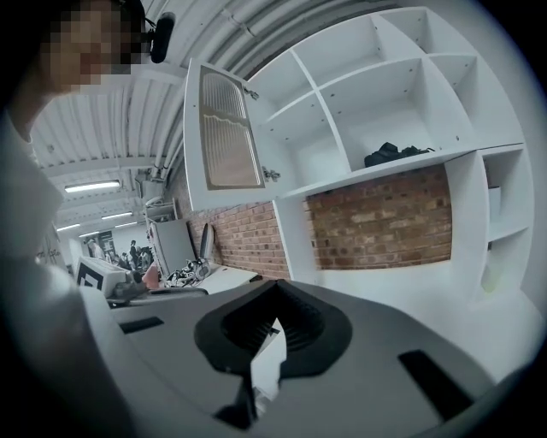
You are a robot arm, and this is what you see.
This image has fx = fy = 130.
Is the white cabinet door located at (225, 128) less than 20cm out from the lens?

nope

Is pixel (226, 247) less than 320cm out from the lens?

yep

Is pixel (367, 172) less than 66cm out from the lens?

yep

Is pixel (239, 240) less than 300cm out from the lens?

yep

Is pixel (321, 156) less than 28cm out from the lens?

nope

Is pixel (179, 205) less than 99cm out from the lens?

nope

